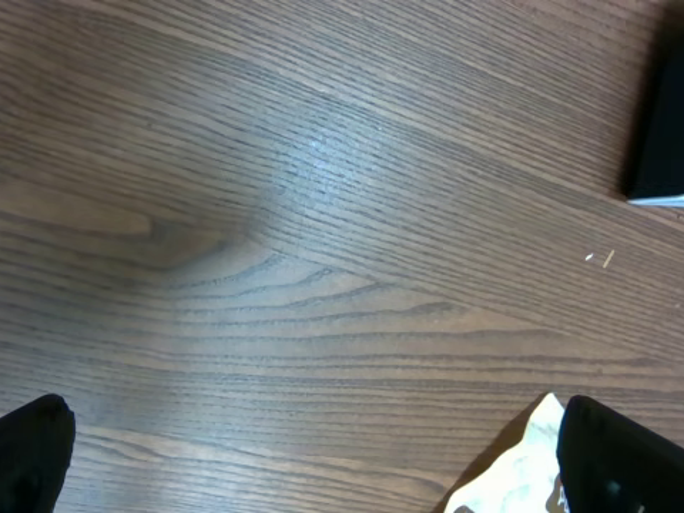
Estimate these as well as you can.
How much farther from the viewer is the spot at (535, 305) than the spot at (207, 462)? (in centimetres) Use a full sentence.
The range offset of the spot at (535, 305) beyond the spot at (207, 462) is 4.8cm.

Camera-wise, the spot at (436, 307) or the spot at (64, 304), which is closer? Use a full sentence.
Between the spot at (64, 304) and the spot at (436, 307), the nearer to the camera turns out to be the spot at (64, 304).

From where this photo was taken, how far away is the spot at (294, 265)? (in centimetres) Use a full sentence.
The estimated depth of the spot at (294, 265) from the camera is 26.3cm.

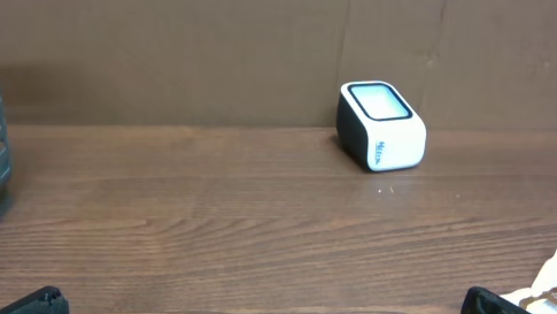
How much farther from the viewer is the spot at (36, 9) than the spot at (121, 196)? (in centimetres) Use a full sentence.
The range offset of the spot at (36, 9) beyond the spot at (121, 196) is 11.1cm.

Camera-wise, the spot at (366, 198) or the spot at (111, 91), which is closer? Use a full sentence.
Between the spot at (111, 91) and the spot at (366, 198), the nearer to the camera turns out to be the spot at (366, 198).

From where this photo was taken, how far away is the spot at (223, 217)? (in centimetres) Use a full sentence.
The estimated depth of the spot at (223, 217) from the camera is 39.5cm.

